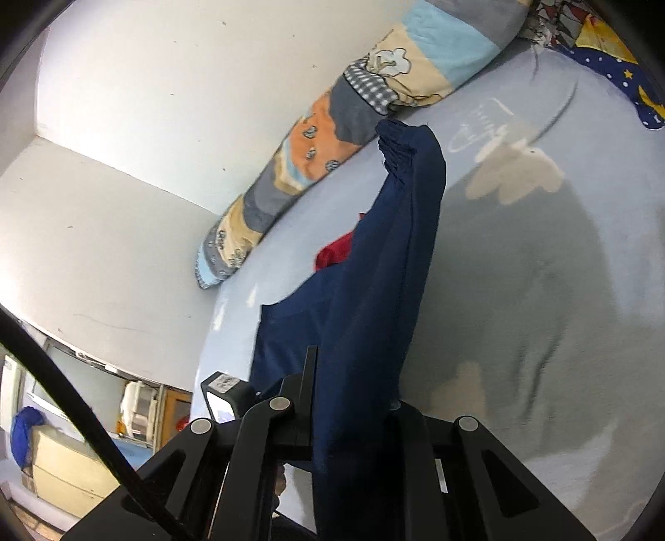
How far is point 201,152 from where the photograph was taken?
1.100 metres

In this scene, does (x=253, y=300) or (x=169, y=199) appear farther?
(x=169, y=199)

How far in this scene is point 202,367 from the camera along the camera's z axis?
0.997m

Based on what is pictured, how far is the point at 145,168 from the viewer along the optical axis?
1.130 meters

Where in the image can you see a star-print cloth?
[615, 62]

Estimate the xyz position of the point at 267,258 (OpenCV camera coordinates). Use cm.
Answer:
(-19.0, -8.8, 77.5)

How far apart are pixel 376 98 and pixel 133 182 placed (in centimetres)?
154.6

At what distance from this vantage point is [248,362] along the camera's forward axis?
59.2 centimetres

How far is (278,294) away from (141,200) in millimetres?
1281

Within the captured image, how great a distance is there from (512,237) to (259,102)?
1146 millimetres

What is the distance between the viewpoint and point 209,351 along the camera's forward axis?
3.220 feet

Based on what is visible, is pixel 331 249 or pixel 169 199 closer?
pixel 331 249

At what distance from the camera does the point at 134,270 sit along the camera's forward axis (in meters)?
1.053

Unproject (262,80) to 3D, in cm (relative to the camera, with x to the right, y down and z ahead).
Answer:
(-28.0, -87.7, 79.7)

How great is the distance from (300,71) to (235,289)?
3.125 feet

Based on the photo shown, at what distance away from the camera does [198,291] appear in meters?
1.265

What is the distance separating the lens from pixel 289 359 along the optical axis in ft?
1.337

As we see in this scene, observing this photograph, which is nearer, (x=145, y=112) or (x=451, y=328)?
(x=451, y=328)
